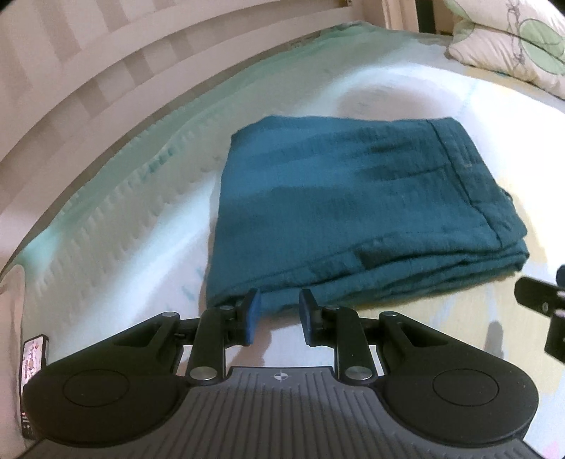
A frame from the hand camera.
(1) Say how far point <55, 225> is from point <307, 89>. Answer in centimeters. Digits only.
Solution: 61.0
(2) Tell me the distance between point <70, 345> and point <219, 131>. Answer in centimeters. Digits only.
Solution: 42.5
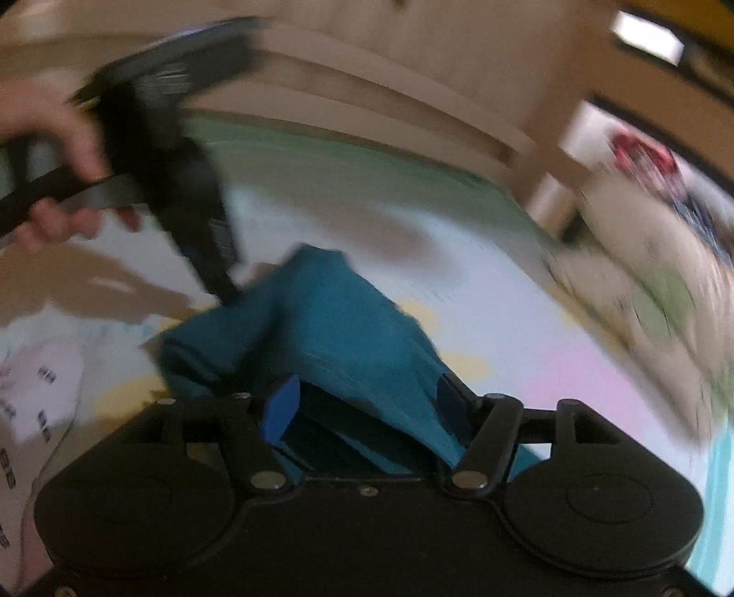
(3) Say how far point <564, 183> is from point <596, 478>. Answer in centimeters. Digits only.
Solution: 130.7
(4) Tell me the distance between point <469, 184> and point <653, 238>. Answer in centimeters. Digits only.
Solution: 67.5
